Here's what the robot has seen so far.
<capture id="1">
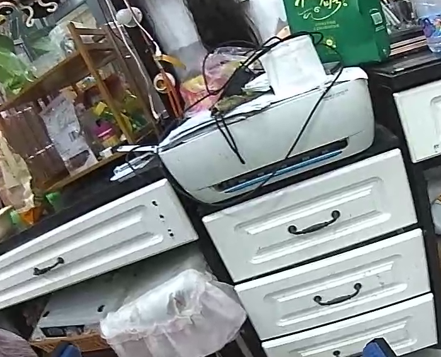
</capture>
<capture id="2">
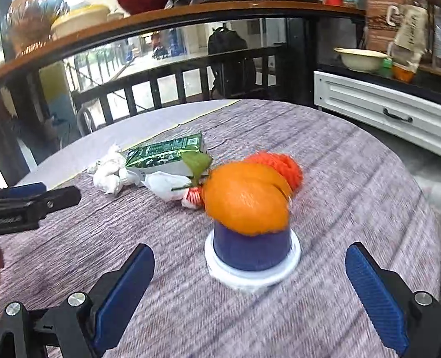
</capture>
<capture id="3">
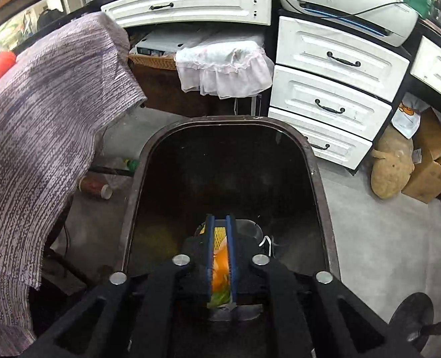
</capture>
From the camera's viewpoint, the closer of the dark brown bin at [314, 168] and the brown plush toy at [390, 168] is the dark brown bin.
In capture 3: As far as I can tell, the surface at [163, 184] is 29 centimetres from the camera.
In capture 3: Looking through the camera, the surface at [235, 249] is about 9 centimetres away.
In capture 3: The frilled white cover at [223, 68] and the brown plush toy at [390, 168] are 76 centimetres apart.
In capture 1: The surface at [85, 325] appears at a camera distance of 101 centimetres.
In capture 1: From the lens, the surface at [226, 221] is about 80 centimetres away.
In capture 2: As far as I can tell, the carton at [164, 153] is 35 centimetres from the camera.
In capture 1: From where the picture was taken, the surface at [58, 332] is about 106 centimetres away.
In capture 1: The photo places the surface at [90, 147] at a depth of 103 centimetres.
